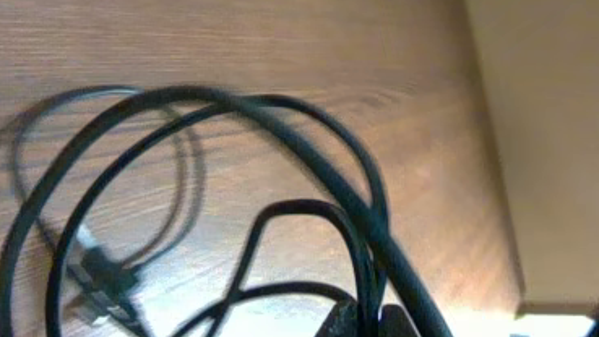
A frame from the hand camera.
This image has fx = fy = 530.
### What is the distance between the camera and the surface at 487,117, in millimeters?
836 mm.

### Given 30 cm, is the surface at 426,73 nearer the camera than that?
Nope.

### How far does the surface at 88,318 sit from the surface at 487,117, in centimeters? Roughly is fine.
72 cm.

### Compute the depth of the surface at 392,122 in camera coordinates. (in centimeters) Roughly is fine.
54 cm.

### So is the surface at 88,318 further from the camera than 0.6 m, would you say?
Nope.

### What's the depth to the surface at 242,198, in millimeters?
352 mm.

